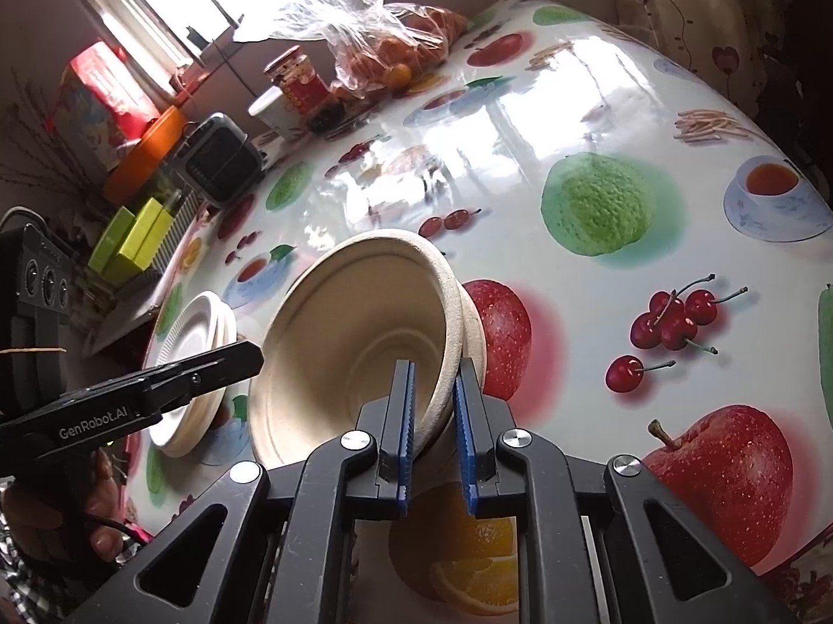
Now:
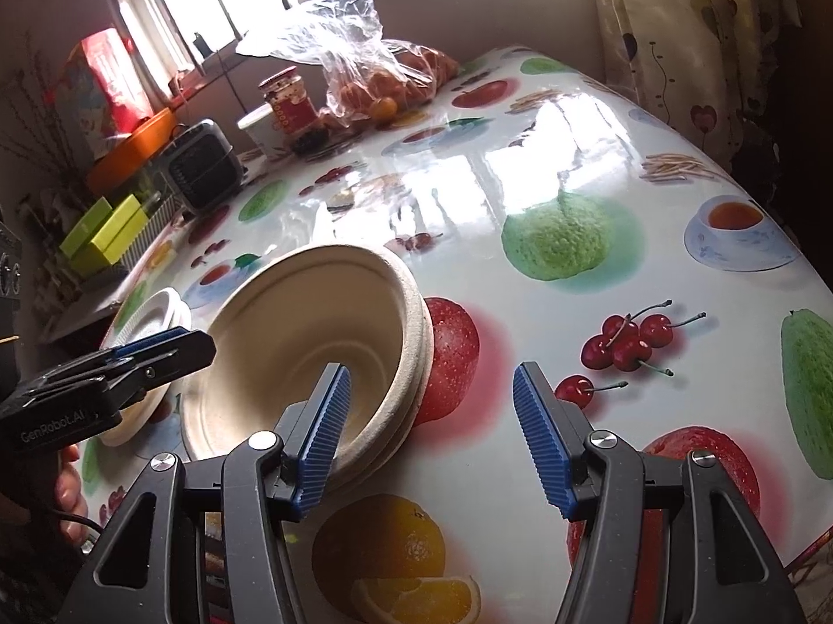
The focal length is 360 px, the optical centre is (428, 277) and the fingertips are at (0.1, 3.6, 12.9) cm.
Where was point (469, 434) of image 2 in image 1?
[529, 419]
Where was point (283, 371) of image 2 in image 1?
[345, 369]
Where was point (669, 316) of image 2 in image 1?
[712, 291]
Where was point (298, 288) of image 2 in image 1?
[344, 285]
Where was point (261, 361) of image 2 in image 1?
[317, 366]
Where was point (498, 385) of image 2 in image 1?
[553, 368]
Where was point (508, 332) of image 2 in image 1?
[558, 312]
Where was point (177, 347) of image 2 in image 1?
[224, 356]
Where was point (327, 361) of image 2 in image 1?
[394, 356]
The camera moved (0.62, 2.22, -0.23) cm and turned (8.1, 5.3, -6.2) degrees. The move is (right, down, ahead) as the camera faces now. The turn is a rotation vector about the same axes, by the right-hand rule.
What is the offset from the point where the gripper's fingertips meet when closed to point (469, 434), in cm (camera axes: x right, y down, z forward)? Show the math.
In image 1: (529, 419)
Lens distortion: small
Without the rotation = (529, 419) rotated by (-8.1, -5.3, 6.2) degrees = (480, 487)
Shift in y = 487 − 434 = 53 px
Pixels from centre = 487 − 277 = 210 px
Depth = (focal length × move down − pixels from centre × move ahead) ÷ shift = (360 × 2.22 − 210 × (-0.23)) ÷ 53 = (799.2 − (-48.3)) ÷ 53 = 847.5 ÷ 53 = 16.0 cm
Right of the camera ≈ 2.0 cm
Down from the camera ≈ 7.6 cm
Offset = (right, down, depth) − fingertips = (2.0, 7.6, 16.0) − (0.1, 3.6, 12.9) = (1.9, 4.0, 3.1) cm
Between the fingers? no
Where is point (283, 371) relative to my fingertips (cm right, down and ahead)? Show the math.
In image 1: (345, 369)
Lens distortion: too large to triangulate
Depth by eye ≈ 18.6 cm
Right of the camera ≈ -8.1 cm
Down from the camera ≈ 5.3 cm
Offset = (right, down, depth) − fingertips = (-8.1, 5.3, 18.6) − (0.1, 3.6, 12.9) = (-8.2, 1.7, 5.7) cm
Between the fingers? no
